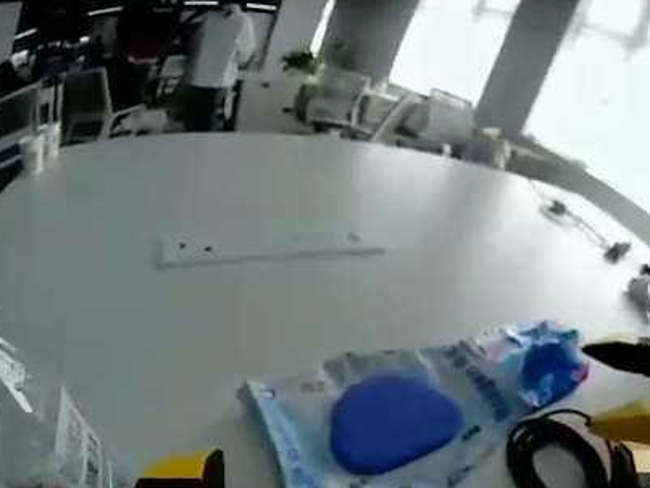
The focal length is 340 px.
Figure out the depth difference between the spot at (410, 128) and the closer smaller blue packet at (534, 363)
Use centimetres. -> 199
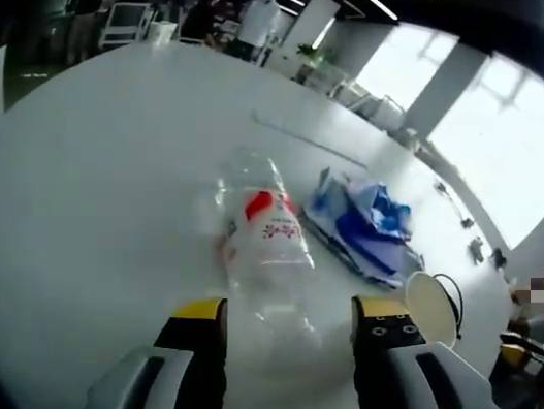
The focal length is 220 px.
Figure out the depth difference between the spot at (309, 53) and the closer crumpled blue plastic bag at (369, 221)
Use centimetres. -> 252
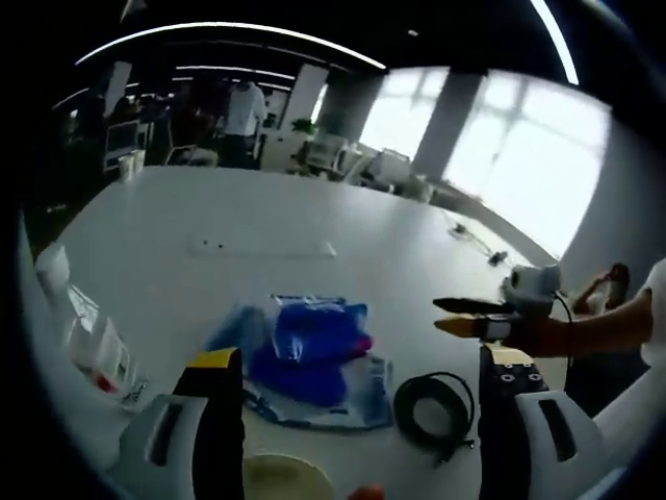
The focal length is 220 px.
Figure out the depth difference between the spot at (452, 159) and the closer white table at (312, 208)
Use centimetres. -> 174
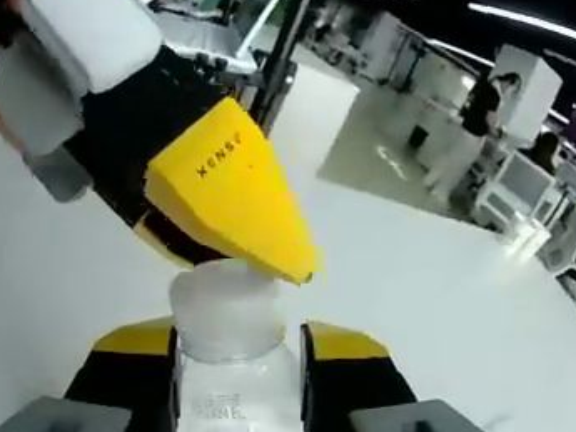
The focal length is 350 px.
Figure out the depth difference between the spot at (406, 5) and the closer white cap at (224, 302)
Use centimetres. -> 444
